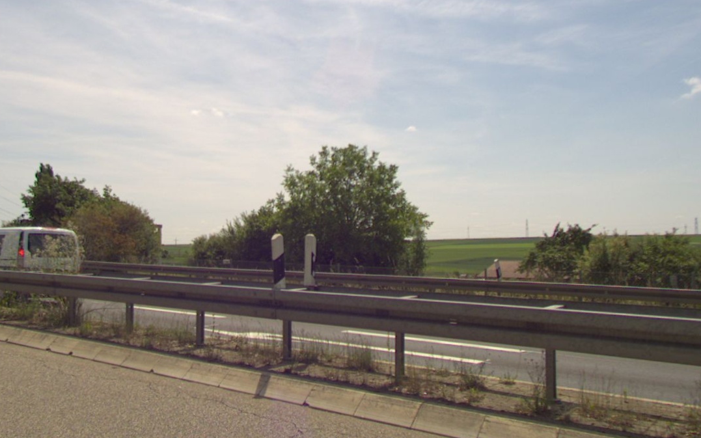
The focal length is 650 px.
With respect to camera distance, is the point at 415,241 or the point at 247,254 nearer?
the point at 415,241

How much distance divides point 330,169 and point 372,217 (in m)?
4.34

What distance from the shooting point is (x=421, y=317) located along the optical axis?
574cm

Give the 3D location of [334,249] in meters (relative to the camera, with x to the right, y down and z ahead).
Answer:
(-1.06, 1.84, 40.19)

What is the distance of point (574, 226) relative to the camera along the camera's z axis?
4738cm

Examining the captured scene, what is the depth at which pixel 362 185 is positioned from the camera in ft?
131

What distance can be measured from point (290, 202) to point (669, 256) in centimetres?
1996

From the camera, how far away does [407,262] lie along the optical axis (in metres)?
39.4

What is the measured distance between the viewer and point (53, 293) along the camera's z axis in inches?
333

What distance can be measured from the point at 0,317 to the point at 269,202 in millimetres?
33426

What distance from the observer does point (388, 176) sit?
141 ft

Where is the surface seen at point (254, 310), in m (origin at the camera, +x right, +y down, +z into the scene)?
(-1.00, 0.92, 6.65)

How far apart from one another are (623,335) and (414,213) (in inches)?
1517

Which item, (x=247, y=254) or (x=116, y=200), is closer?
(x=116, y=200)

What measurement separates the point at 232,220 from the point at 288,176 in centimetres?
896

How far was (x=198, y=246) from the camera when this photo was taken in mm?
50702

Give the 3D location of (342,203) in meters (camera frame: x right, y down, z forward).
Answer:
(-0.62, -0.94, 40.29)

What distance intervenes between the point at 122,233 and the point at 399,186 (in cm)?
1728

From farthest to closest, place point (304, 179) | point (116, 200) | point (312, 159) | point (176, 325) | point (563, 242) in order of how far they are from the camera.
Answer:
point (563, 242) > point (312, 159) > point (304, 179) > point (116, 200) > point (176, 325)

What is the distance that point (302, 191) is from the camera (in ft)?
131

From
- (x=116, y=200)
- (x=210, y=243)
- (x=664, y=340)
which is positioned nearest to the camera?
(x=664, y=340)

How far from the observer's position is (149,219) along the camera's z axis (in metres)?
33.3

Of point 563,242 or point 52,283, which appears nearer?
point 52,283
